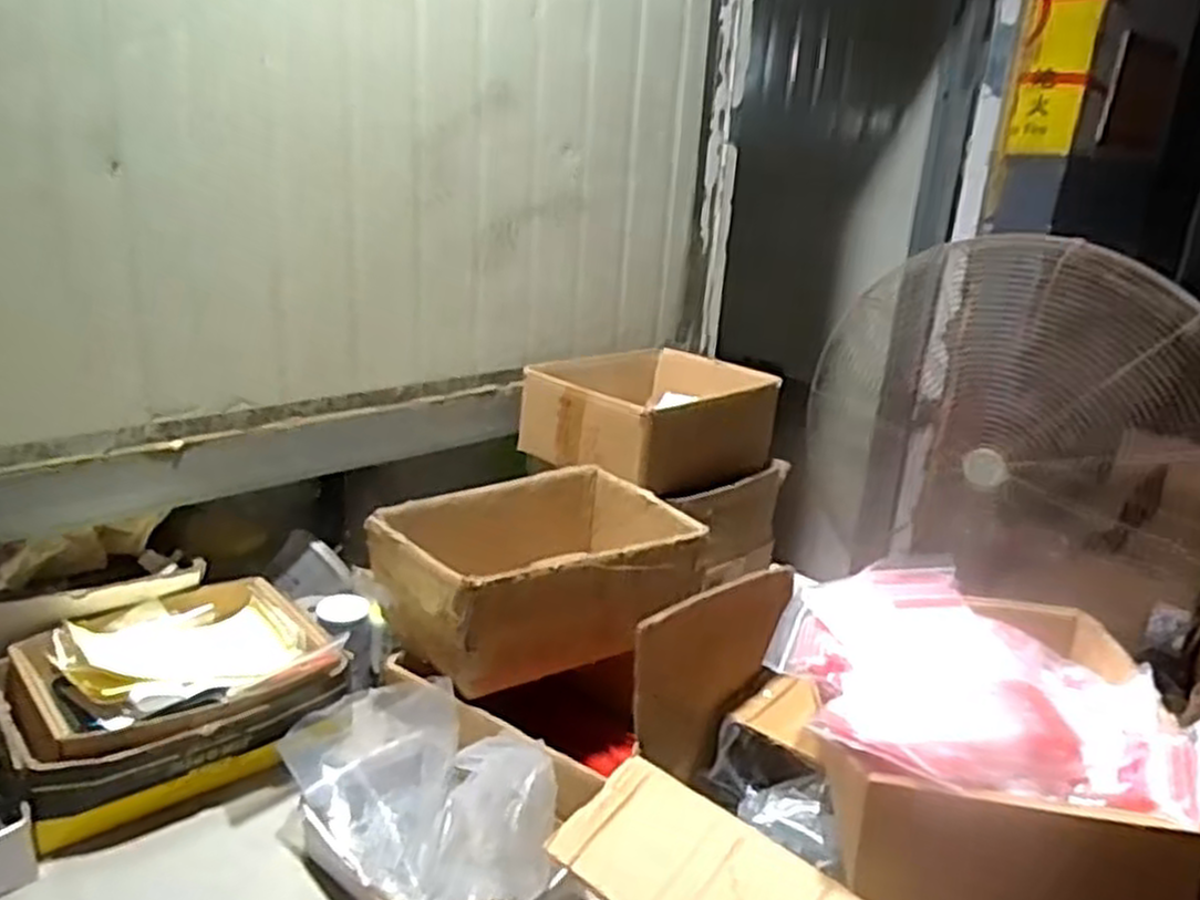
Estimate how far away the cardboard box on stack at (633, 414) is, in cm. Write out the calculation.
Endpoints: (523, 386), (772, 447)
True size ≈ 38.4 cm
Apparent size = √((772 - 523)² + (447 - 386)²) = 256 px
Focal length ≈ 880 px
Distance from the camera = focal length · true size / apparent size = 880 · 38.4 / 256 = 132.0 cm
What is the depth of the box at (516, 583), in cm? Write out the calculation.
Endpoints: (386, 613), (708, 534)
True size ≈ 39.6 cm
Apparent size = √((708 - 386)² + (613 - 534)²) = 332 px
Distance from the camera = focal length · true size / apparent size = 880 · 39.6 / 332 = 105.0 cm
